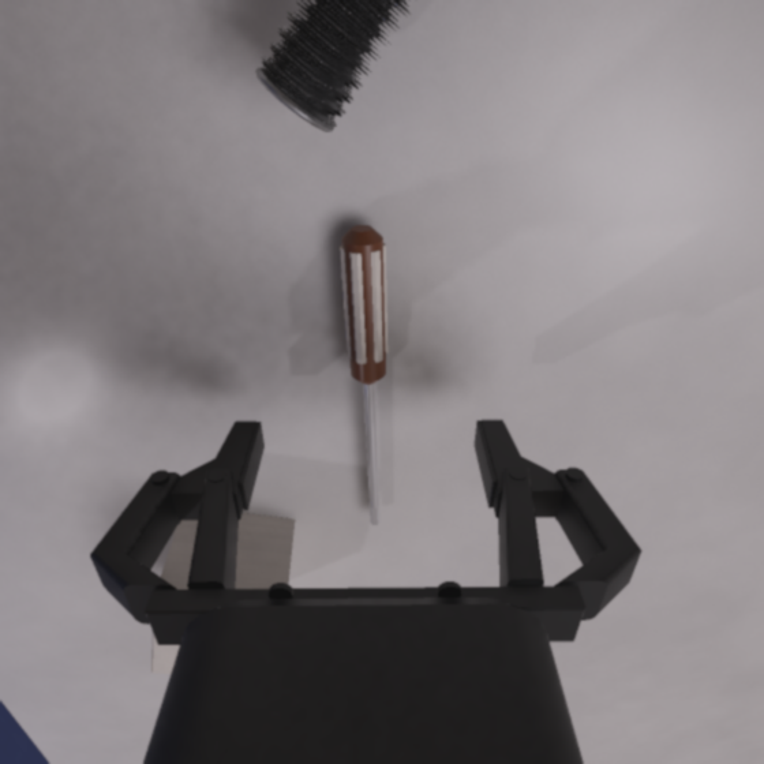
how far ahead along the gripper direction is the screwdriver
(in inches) That'd be 0.4 in.
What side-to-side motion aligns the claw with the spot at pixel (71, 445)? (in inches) 4.2 in to the left or so.
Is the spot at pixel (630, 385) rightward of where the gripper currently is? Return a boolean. True
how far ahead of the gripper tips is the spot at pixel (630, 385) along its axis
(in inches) Around 1.0 in to go.
